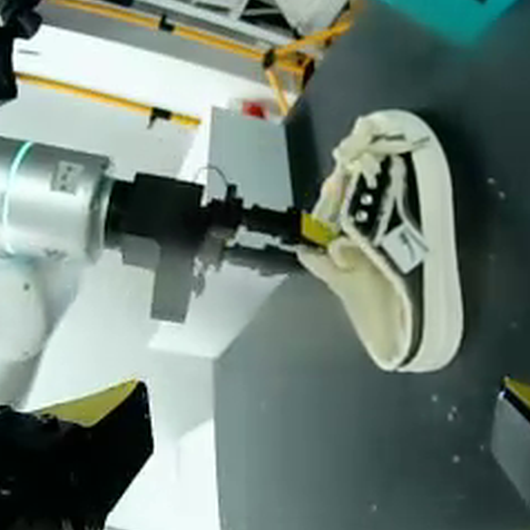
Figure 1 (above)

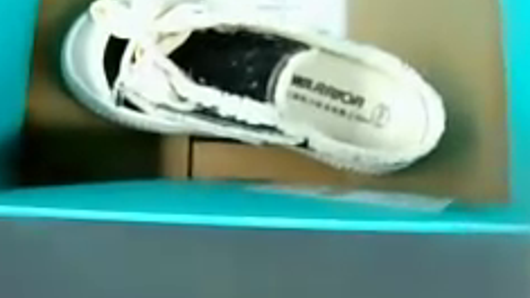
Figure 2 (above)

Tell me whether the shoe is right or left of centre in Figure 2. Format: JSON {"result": "left"}
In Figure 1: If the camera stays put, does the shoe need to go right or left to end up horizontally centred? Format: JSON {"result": "left"}
